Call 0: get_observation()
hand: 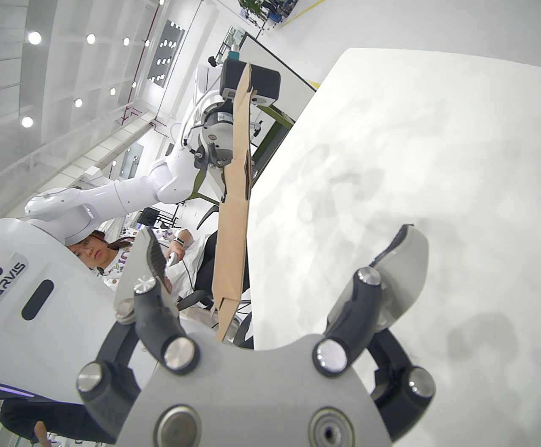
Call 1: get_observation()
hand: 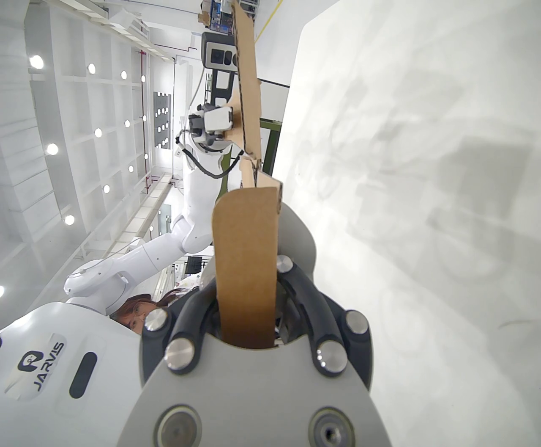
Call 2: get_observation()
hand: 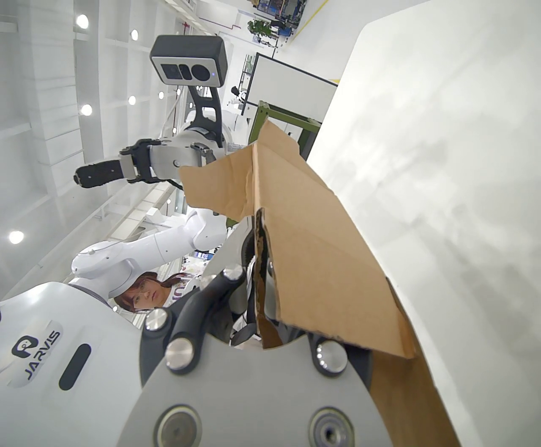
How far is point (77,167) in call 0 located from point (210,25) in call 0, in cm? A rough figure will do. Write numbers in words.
Four hundred ninety-seven centimetres.
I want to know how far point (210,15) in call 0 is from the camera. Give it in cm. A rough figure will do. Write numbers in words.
Four hundred seventy-seven centimetres.
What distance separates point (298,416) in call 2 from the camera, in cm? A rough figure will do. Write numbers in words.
Five centimetres.
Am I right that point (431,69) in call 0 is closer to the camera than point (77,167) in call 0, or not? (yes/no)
Yes.
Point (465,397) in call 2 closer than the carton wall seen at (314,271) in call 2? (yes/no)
No.
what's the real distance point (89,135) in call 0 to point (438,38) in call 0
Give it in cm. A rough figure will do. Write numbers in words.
Seven hundred three centimetres.
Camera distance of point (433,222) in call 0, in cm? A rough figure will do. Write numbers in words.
Twenty-two centimetres.
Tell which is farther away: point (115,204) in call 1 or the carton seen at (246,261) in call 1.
Point (115,204) in call 1.
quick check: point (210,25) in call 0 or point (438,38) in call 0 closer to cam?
Point (438,38) in call 0.
